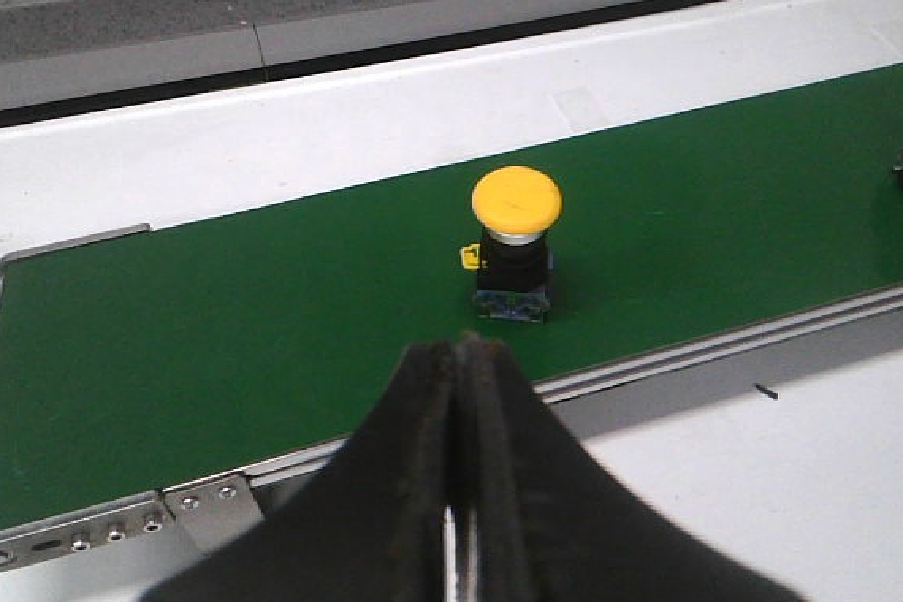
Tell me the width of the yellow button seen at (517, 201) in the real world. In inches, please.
1.5
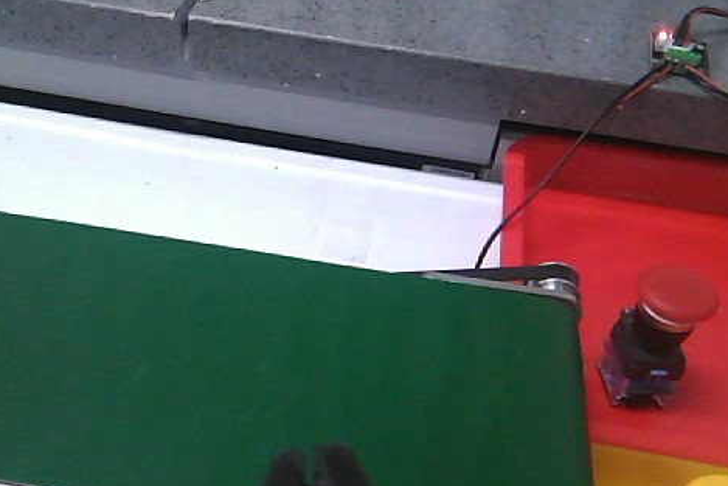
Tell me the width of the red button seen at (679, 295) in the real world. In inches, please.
1.4
